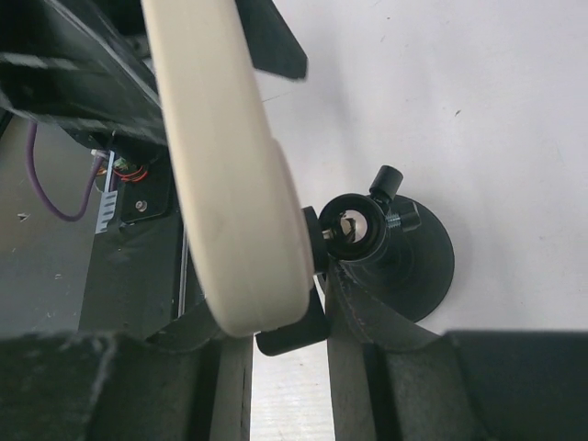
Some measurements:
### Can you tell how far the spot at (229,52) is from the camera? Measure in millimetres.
65 mm

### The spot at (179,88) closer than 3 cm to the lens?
nope

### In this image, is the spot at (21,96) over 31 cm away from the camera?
nope

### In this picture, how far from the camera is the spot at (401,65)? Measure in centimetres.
37.3 cm

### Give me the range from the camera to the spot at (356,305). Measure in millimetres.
94 mm

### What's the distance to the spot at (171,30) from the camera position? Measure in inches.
2.5 in

